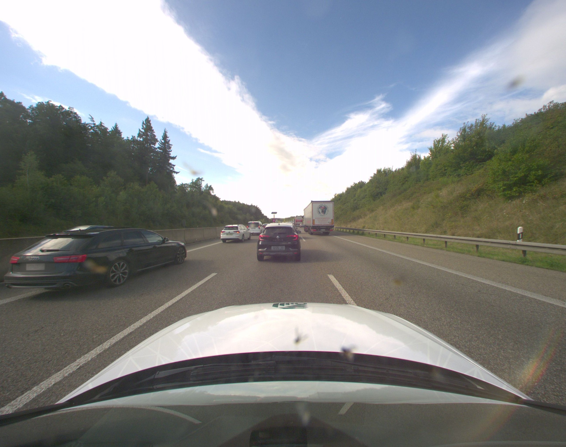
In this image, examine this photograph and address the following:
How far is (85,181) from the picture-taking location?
41167mm

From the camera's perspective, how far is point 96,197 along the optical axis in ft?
120

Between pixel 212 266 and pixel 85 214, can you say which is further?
pixel 85 214

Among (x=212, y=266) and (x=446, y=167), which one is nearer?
(x=212, y=266)

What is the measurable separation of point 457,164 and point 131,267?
3588cm

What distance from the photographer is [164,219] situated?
48130 millimetres

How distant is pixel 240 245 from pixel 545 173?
2098 cm

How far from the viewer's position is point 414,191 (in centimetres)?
3325

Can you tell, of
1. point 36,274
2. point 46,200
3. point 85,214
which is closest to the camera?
point 36,274

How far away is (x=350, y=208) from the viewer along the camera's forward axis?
5944cm

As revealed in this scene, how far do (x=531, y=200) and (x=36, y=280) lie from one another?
22.8 m

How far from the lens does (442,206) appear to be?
2143cm

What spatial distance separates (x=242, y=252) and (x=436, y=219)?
17.1m

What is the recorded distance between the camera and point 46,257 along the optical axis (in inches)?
171

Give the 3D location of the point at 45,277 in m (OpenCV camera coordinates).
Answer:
(-4.88, 1.11, 4.27)

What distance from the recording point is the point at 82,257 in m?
4.55

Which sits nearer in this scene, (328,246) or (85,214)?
(328,246)

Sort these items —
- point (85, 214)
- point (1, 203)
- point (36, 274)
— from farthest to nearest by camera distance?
point (85, 214) > point (1, 203) > point (36, 274)

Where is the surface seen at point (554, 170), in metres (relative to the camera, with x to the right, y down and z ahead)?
(17.74, -3.41, 14.03)

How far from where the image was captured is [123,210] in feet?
135

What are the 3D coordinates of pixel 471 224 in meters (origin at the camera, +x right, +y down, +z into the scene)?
(13.17, 0.19, 15.14)

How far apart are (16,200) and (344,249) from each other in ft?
120

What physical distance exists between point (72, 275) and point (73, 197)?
38.1m
